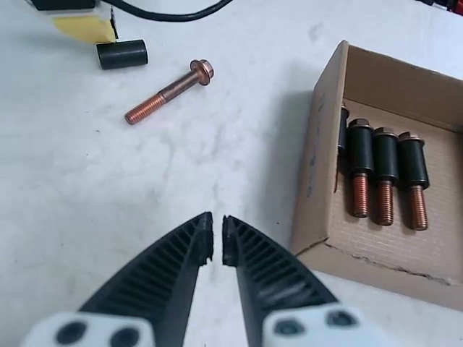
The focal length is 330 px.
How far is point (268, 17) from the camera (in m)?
0.322
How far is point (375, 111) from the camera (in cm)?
28.6
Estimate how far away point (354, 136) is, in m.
0.253
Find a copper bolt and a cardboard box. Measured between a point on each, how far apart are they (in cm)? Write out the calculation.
Copper bolt: at (201, 72), depth ≈ 26.1 cm
Cardboard box: at (399, 95), depth ≈ 27.0 cm
Difference in the image plane ≈ 16.3 cm
Depth difference = 27.0 - 26.1 = 0.9 cm
Total distance = sqrt(difference in the image plane^2 + depth difference^2) = sqrt(16.3^2 + 0.9^2) = 16.3 cm
